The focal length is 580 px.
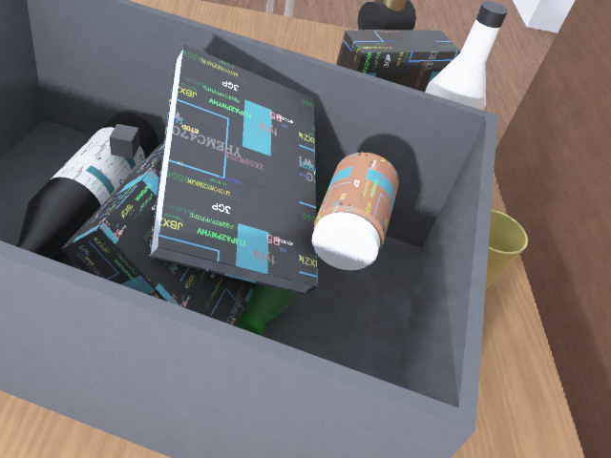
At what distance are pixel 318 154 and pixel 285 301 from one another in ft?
0.685

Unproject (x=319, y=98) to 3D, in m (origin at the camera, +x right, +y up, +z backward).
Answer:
(0.016, 0.156, -0.699)

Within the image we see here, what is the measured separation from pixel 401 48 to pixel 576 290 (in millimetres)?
558

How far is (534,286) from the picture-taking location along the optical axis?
1.191 m

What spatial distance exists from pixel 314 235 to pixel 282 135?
128 mm

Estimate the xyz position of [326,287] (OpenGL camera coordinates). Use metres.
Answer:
(0.026, -0.073, -0.726)

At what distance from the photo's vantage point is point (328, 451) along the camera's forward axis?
452mm

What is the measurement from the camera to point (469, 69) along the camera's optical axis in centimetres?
70.3

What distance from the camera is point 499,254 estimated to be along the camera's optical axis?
0.706 metres

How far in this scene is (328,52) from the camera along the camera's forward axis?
3.784 feet

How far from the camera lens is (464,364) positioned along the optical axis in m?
0.415

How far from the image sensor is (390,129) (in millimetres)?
701

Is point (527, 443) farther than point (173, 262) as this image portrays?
Yes

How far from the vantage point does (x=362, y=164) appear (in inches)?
23.63

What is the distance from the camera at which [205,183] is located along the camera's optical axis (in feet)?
1.776

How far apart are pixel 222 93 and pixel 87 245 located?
21.6 cm

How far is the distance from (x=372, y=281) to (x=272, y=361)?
1.224 feet

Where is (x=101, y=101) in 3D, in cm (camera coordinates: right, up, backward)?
(-28.0, 17.5, -79.3)

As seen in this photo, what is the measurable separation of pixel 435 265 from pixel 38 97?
0.590 meters
